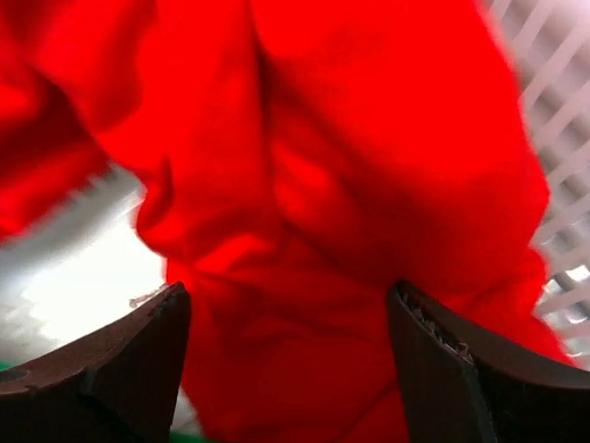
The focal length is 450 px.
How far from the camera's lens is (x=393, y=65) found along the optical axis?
92 millimetres

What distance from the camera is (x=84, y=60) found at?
10.2 cm

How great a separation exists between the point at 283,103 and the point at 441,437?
82mm

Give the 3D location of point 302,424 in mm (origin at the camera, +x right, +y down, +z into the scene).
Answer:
(2, 67, 147)

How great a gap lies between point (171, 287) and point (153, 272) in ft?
0.162

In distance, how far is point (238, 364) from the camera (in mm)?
145

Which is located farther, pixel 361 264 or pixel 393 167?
pixel 361 264

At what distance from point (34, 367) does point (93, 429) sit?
17 mm

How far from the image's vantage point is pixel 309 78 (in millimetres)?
92

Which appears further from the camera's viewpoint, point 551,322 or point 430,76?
point 551,322

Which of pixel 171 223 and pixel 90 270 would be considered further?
pixel 90 270

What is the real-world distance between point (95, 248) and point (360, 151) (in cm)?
13.8

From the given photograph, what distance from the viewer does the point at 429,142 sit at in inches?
3.82

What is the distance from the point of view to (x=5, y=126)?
117 mm

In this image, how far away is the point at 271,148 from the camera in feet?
0.362

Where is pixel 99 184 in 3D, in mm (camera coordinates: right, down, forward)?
(-86, -16, 194)

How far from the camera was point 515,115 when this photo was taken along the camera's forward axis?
0.337 feet

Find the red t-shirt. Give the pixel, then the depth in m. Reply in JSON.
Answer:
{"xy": [331, 152], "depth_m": 0.103}
